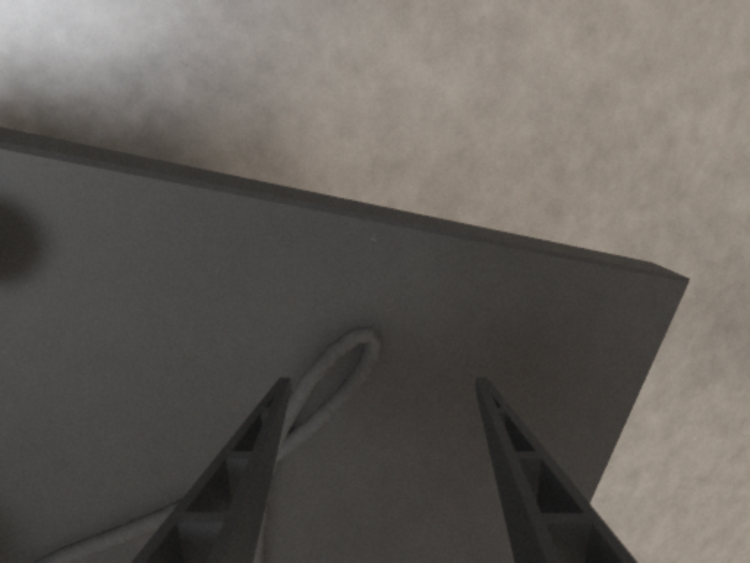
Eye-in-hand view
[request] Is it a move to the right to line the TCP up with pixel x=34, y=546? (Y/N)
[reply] N
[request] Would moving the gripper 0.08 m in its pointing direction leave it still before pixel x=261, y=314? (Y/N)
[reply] N
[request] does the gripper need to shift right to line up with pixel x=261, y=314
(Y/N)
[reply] N
